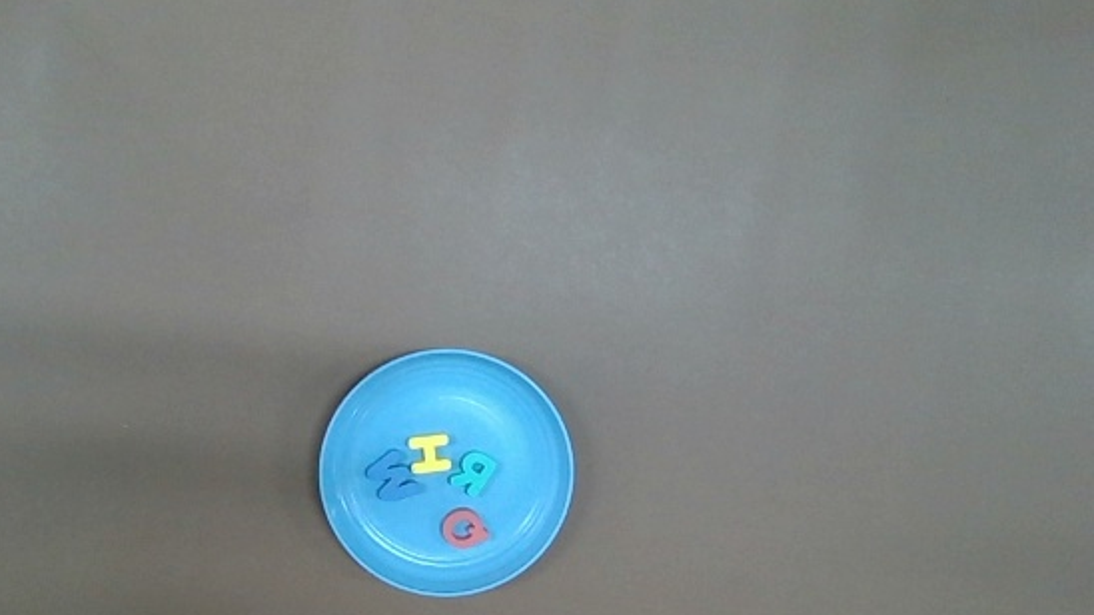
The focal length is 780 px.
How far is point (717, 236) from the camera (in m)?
0.595
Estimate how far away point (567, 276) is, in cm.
59.8
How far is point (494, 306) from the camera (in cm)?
60.1
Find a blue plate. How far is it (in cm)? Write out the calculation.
Location: (448, 460)
Edge pixels: (320, 473), (573, 473)
Apparent size = 573 - 320 = 253 px
Actual size: about 19.7 cm
Distance = focal length * actual size / apparent size = 780 * 19.7 / 253 = 60.7 cm
